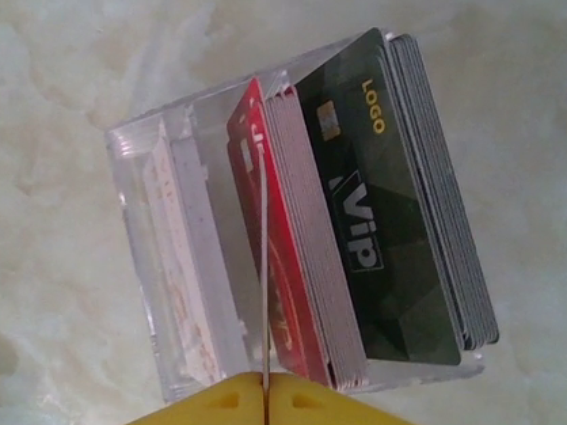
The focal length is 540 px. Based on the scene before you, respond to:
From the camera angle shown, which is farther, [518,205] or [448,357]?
[518,205]

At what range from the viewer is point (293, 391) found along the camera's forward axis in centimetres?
8.3

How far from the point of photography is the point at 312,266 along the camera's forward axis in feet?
0.495

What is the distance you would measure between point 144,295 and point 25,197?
0.071 m

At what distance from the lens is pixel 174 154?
0.169 m

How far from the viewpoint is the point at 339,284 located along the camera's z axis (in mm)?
150

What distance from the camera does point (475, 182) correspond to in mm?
212

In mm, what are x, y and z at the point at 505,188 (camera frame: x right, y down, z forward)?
(86, -10, 211)

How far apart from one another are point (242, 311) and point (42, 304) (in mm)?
114

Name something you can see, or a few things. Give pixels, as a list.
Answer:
- thin red card (266, 333)

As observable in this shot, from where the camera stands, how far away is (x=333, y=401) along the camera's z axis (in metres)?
0.080

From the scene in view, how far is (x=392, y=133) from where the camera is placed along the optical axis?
14.5 cm

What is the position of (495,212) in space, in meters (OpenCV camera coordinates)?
(0.082, 0.000, 0.211)

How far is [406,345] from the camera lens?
154 mm

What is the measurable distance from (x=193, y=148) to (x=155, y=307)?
0.282 ft

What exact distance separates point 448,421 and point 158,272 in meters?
0.130

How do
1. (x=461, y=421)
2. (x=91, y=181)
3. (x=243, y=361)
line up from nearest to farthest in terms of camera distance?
(x=243, y=361) → (x=461, y=421) → (x=91, y=181)

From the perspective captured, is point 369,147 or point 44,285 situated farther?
point 44,285
